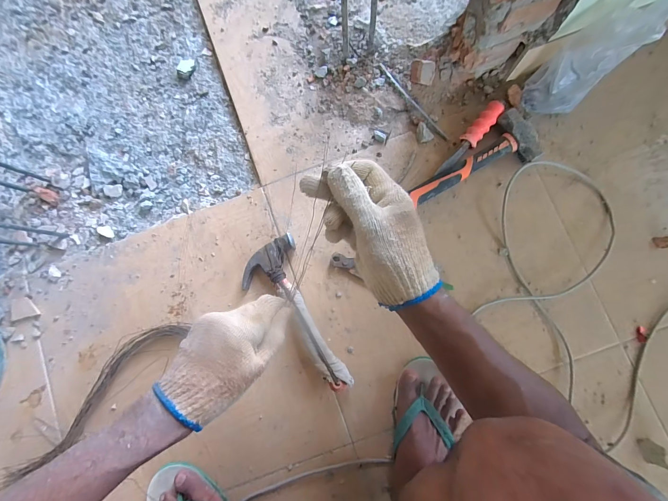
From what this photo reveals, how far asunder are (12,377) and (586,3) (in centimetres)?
110.4

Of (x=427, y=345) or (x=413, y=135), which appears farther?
(x=413, y=135)

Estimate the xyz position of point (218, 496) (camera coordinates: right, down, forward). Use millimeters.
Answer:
(-188, 401, 499)

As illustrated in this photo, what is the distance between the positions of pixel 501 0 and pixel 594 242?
1.334 feet

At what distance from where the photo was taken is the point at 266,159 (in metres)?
0.60

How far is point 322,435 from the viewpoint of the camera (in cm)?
52.8

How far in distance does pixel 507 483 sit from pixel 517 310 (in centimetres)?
45.4

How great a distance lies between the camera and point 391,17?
2.135 feet

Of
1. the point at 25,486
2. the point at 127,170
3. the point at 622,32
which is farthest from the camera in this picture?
the point at 127,170

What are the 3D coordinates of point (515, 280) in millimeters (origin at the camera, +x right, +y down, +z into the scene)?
(320, 54, 539)

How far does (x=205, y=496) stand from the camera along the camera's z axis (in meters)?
0.49

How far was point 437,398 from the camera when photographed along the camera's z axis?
494 millimetres

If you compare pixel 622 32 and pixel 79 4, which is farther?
pixel 79 4

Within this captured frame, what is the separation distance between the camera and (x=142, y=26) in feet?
2.10

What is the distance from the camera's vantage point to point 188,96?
0.63 m

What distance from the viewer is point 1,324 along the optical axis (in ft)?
1.84

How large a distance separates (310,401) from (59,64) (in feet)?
2.77

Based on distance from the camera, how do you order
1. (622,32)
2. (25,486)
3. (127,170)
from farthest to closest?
1. (127,170)
2. (622,32)
3. (25,486)

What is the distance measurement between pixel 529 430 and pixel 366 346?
15.46 inches

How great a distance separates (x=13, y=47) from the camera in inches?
25.05

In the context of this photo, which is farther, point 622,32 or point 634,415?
point 634,415

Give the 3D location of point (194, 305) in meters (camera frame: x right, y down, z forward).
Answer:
(-0.262, 0.104, 0.575)

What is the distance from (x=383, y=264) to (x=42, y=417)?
2.256 ft
